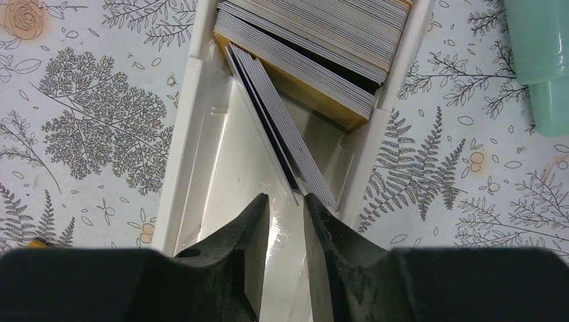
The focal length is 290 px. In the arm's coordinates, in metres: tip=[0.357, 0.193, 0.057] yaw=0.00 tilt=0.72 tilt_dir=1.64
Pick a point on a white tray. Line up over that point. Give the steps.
White tray: pixel (222, 169)
Where the gripper would land: (291, 178)
Error right in the picture ≈ -0.048 m
Error up in the picture ≈ 0.006 m
Picture right, in the arm's axes = (cos(yaw), sin(yaw)) = (cos(0.00), sin(0.00)) = (1.000, 0.000)
Picture up, in the arm's axes = (-sin(yaw), cos(yaw)) = (0.000, 1.000)
Move = error right × picture right + error up × picture up = -0.048 × (1.000, 0.000) + 0.006 × (0.000, 1.000) = (-0.048, 0.006) m
New position = tip + move = (0.357, 0.193) + (-0.048, 0.006) = (0.309, 0.199) m
Distance to move = √((-0.048)² + 0.006²) = 0.048 m
Lined up to begin with (within 0.02 m)? 0.048 ≥ 0.02, so no
